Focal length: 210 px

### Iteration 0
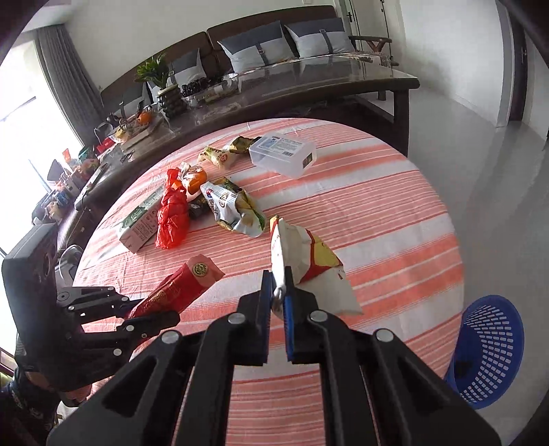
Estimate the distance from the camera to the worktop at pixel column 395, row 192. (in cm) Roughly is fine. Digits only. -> 23
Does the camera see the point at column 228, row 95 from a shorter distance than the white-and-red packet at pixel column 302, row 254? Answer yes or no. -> no

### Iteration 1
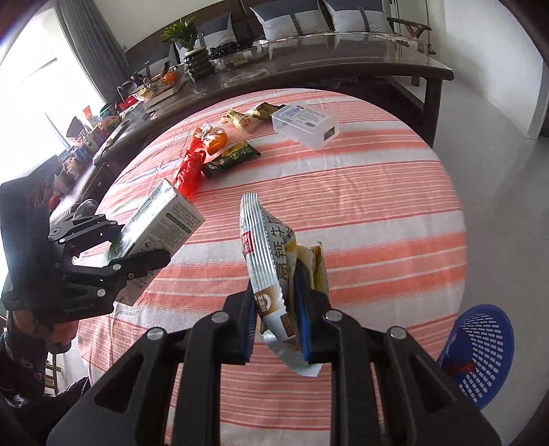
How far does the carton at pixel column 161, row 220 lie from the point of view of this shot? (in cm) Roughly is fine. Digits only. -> 15
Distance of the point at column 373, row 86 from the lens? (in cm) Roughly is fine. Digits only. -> 69
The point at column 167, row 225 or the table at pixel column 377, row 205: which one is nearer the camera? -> point at column 167, row 225
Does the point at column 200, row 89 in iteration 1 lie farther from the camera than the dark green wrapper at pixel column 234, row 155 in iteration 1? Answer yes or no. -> yes
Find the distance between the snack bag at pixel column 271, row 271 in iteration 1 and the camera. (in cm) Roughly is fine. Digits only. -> 10
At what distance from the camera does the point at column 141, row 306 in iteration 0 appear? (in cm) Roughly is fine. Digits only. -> 15
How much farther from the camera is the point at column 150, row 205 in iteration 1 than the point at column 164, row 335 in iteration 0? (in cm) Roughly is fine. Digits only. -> 9
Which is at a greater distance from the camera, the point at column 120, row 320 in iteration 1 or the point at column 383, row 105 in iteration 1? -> point at column 383, row 105 in iteration 1
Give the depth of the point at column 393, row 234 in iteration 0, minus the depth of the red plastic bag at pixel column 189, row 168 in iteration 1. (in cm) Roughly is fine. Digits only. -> -7
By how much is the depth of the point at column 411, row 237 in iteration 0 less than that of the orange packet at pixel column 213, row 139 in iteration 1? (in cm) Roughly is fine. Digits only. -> 11
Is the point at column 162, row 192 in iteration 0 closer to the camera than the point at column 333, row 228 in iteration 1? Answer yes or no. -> no
